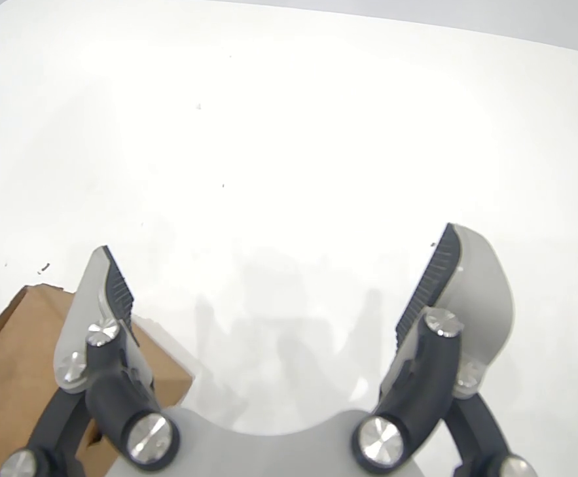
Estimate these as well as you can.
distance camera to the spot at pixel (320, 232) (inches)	9.7
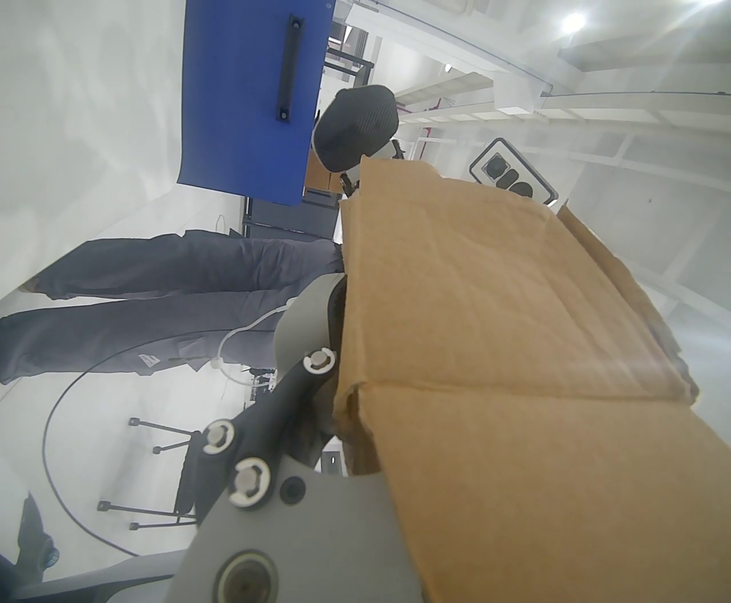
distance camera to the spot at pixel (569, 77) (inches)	155.1
